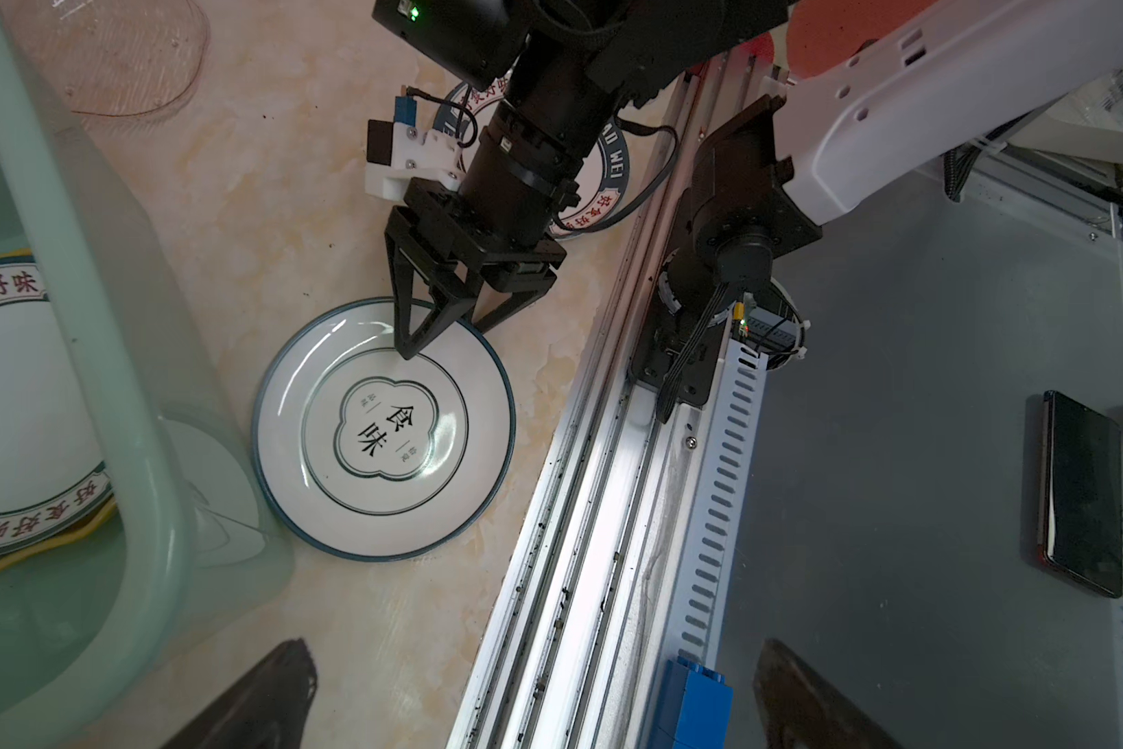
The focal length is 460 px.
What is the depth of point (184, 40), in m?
0.413
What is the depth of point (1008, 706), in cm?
35.3
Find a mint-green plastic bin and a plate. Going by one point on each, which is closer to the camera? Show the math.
Mint-green plastic bin: at (13, 651), depth ~ 27.0 cm
Plate: at (383, 436), depth ~ 33.9 cm
Comparison: 27.0 < 33.9
Closer to the camera: mint-green plastic bin
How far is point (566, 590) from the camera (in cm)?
33.3
